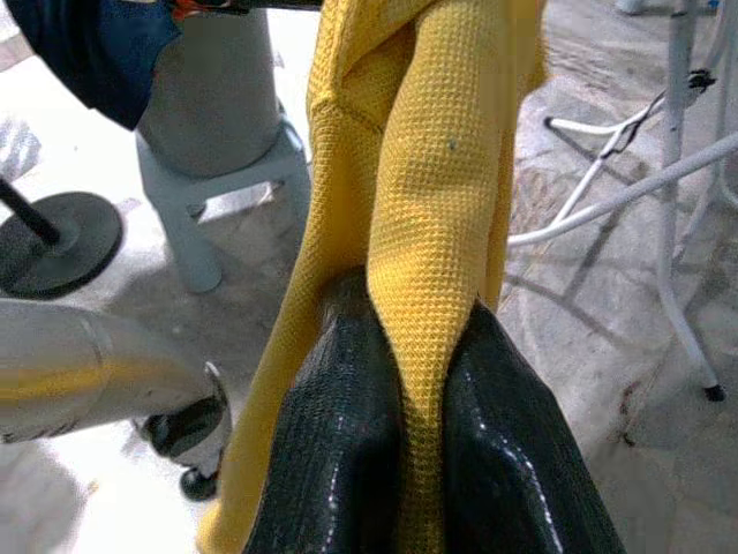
**Is the gap between the camera and the spot at x=405, y=465 smaller than 3cm? Reply YES or NO.**
NO.

**Find the distance between the spot at x=690, y=216 and the camera. (in centimeters)**
105.6cm.

**The spot at x=391, y=103 nearer to the lens than the spot at x=555, y=290? Reply YES or NO.**
YES.

**Tell me how far it is between the spot at x=391, y=103 and the spot at x=100, y=187. (in centimeters)**
128.6cm.

**What's the difference between how far the spot at x=173, y=281 is and how far the spot at x=165, y=429 is from the camera? (in centimeters)**
53.7cm.

